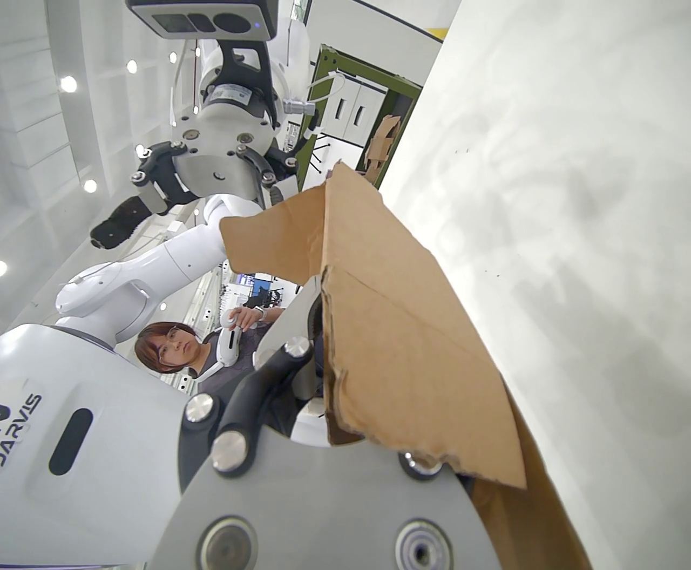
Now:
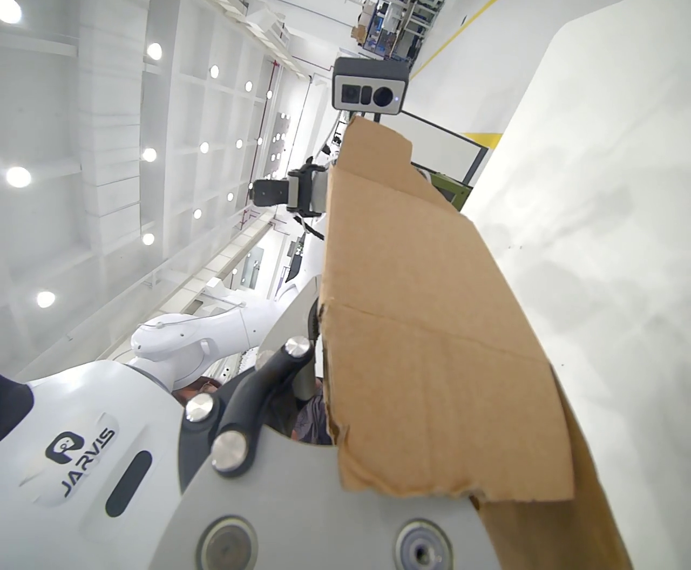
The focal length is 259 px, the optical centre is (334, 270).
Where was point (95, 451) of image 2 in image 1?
[23, 418]
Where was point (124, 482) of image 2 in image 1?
[64, 442]
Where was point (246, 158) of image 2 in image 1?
[185, 74]
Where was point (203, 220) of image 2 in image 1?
[148, 157]
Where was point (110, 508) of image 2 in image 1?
[55, 467]
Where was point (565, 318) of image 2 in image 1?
[511, 229]
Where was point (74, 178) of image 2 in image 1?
out of view
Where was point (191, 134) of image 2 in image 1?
[114, 51]
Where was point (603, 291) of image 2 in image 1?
[555, 194]
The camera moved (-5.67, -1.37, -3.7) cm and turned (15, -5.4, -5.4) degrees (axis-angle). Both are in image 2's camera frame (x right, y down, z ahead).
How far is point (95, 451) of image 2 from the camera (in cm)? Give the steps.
Same point in image 1: (23, 418)
Lens distortion: too large to triangulate
Estimated depth ≈ 25.3 cm
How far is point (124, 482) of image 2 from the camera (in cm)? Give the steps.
Same point in image 1: (64, 442)
Lens distortion: too large to triangulate
Estimated depth ≈ 26.0 cm
